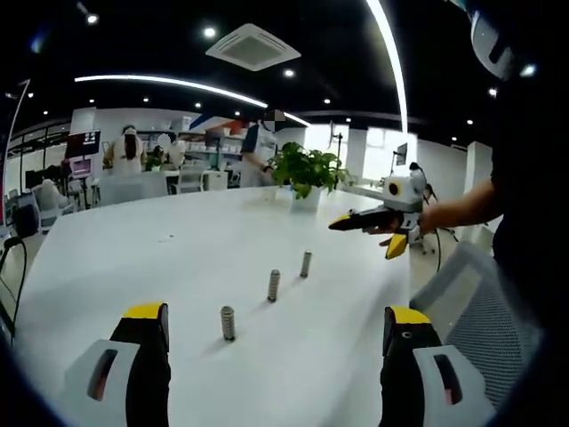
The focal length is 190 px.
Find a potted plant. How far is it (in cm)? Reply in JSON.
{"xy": [311, 171], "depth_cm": 85.7}
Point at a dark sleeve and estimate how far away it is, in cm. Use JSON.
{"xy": [250, 142], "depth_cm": 169.1}
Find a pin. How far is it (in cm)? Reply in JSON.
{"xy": [276, 275], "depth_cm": 27.1}
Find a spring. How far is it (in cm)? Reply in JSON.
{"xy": [228, 319], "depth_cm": 18.9}
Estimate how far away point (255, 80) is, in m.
3.378
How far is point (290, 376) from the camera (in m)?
0.157
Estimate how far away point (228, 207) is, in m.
0.834
